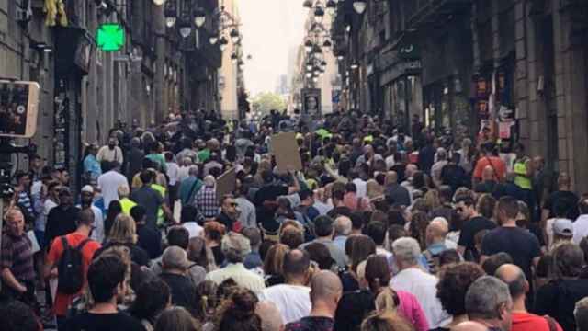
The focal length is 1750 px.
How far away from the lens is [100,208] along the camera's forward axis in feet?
77.8

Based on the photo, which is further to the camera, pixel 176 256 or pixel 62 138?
pixel 62 138

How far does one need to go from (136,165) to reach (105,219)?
40.8 feet

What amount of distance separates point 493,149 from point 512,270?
58.2ft

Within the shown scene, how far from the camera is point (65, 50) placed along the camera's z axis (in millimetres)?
40219

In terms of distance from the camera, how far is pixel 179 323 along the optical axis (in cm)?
954

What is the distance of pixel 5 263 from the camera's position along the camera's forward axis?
17.1 metres

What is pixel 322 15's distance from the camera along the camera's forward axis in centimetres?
6906

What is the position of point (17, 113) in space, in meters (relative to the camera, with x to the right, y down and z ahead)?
(-1.98, -0.37, 12.59)

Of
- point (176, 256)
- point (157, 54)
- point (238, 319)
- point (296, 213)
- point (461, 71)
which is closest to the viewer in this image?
point (238, 319)

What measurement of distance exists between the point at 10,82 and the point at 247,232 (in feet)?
14.4

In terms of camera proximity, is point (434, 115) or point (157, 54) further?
point (157, 54)

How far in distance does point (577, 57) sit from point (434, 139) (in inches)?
197

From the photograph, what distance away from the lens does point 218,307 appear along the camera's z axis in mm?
10303

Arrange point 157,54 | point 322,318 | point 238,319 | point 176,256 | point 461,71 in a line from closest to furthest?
point 238,319 → point 322,318 → point 176,256 → point 461,71 → point 157,54

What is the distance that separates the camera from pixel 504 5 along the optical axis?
40478mm

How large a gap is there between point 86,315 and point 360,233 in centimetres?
656

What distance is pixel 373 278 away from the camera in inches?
476

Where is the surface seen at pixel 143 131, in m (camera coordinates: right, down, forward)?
(-3.81, -0.85, 44.44)

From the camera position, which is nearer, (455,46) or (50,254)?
(50,254)

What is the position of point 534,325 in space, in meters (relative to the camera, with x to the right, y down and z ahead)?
(1.42, 0.95, 10.39)

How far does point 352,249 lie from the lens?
1399 cm

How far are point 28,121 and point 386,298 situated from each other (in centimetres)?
348
